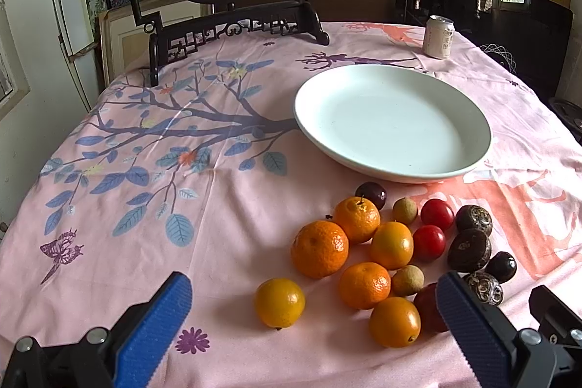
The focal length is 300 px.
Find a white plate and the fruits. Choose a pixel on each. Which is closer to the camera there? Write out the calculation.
White plate: at (474, 166), depth: about 27.9 cm
Fruits: at (381, 248), depth: about 22.7 cm
Comparison: 22.7 < 27.9
Closer: fruits
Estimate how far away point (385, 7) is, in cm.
111.5
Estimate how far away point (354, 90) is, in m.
0.428
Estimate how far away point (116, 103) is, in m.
0.453
